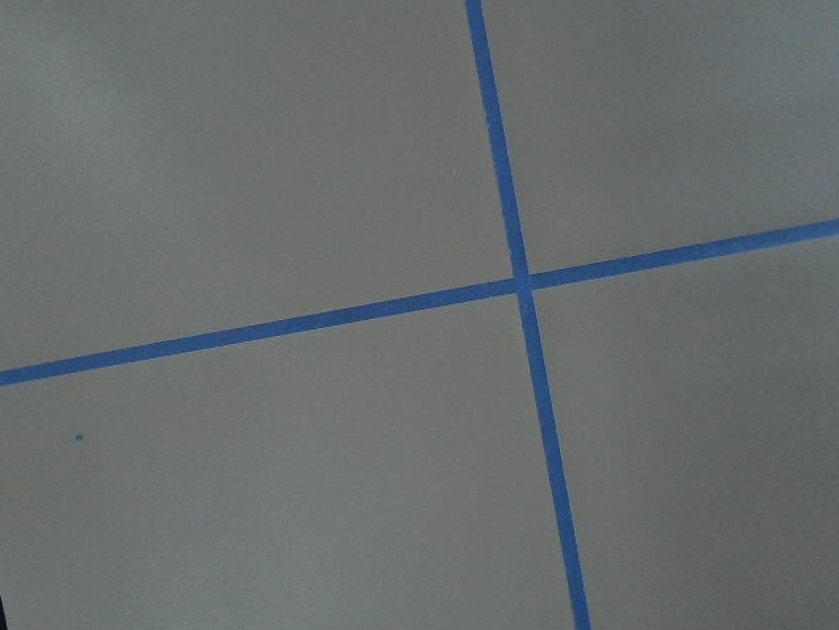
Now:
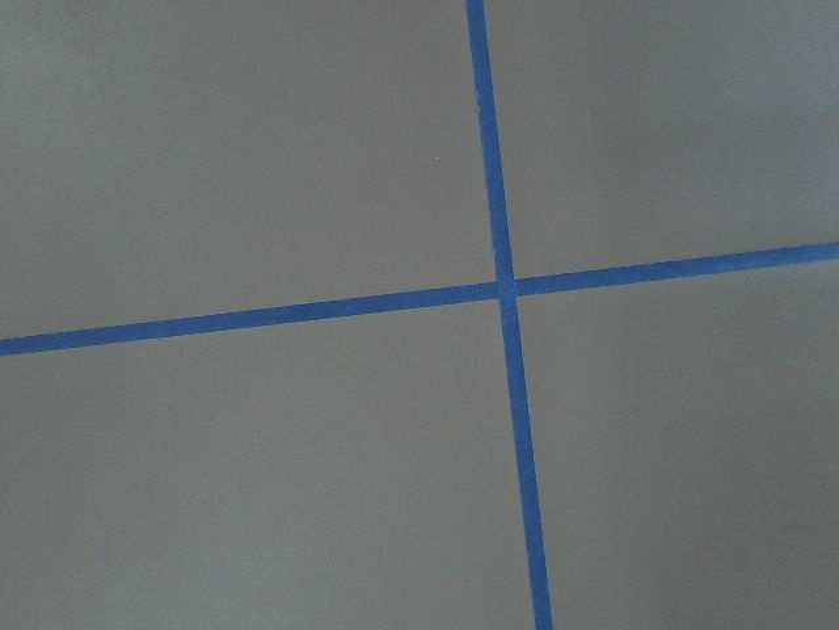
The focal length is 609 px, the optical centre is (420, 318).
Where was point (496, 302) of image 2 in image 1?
[514, 296]
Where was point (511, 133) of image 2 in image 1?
[518, 144]
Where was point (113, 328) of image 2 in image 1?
[174, 341]
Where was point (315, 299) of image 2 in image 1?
[352, 304]
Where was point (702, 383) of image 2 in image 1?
[703, 358]
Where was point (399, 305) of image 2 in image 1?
[427, 304]
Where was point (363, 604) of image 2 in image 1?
[412, 574]
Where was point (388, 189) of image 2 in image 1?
[411, 202]
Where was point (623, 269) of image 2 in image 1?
[626, 260]
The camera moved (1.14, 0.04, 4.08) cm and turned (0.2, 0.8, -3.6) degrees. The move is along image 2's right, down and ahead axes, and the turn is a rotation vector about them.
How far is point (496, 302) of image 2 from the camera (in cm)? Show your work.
Same point in image 1: (514, 296)
Lens distortion: small
Corrected for the turn = (514, 296) rotated by (-0.2, -0.8, 3.6) degrees = (506, 304)
Disparity in x = 506 − 496 = 10 px
Pixels from centre = 506 − 420 = 86 px
Depth = (focal length × move right − pixels from centre × move ahead) / disparity = (609 × 1.14 − 86 × 4.08) / 10 = (694.26 − 350.88) / 10 = 343.38 / 10 = 34.3 cm
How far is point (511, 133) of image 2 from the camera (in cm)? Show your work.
Same point in image 1: (518, 144)
Lens distortion: small
Corrected for the turn = (518, 144) rotated by (-0.2, -0.8, 3.6) degrees = (520, 153)
Disparity in y = 153 − 133 = 20 px
Pixels from centre = 153 − 318 = -165 px
Depth = (focal length × move down − pixels from centre × move ahead) / disparity = (609 × 0.04 − (-165) × 4.08) / 20 = (24.36 − (-673.2)) / 20 = 697.56 / 20 = 34.9 cm
